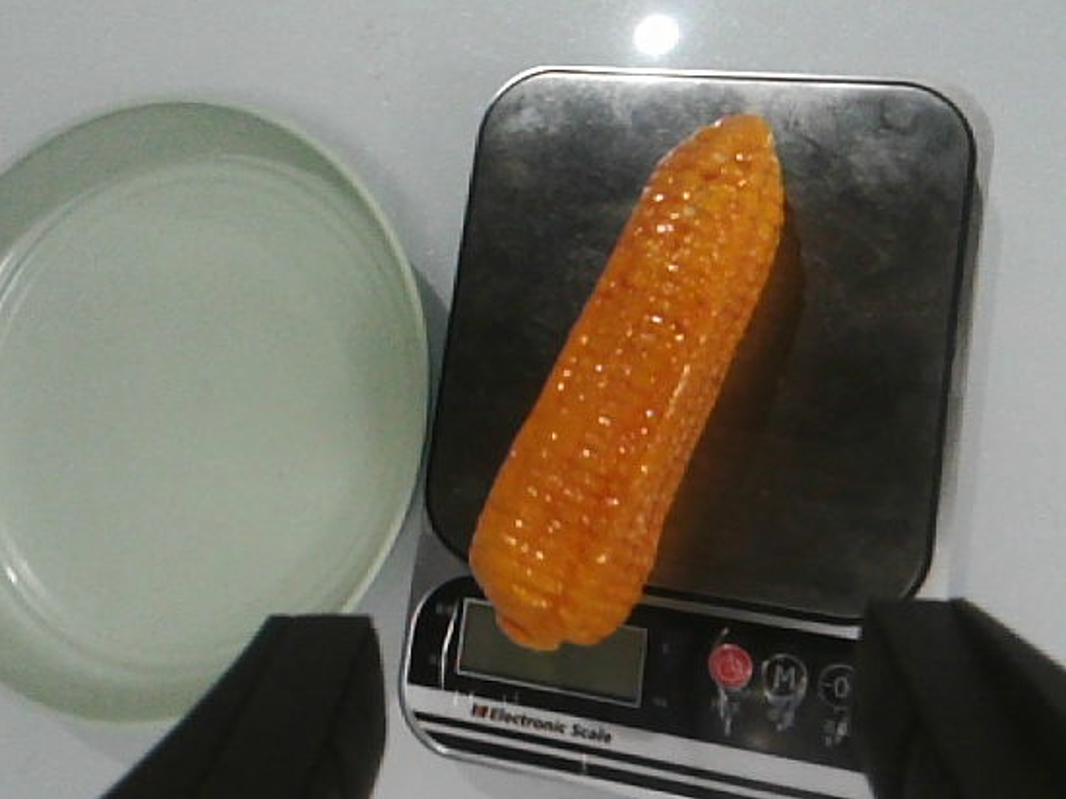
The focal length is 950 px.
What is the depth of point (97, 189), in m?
0.335
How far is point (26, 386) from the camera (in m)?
0.338
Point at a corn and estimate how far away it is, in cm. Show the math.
Pixel: (572, 518)
Edge pixels: (524, 645), (735, 117)
Span in pixels = sqrt((735 - 524)^2 + (645 - 117)^2) = 569 px
Real span: about 13.6 cm
Distance from the camera = focal length * real span / span in pixels = 950 * 13.6 / 569 = 22.7 cm
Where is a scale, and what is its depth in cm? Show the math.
Pixel: (710, 704)
Edge pixels: (636, 794), (746, 75)
Span in pixels = sqrt((746 - 636)^2 + (794 - 75)^2) = 727 px
Real span: about 19.8 cm
Distance from the camera = focal length * real span / span in pixels = 950 * 19.8 / 727 = 25.9 cm
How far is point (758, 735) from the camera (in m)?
0.255
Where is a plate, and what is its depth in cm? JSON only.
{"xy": [206, 353], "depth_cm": 32.6}
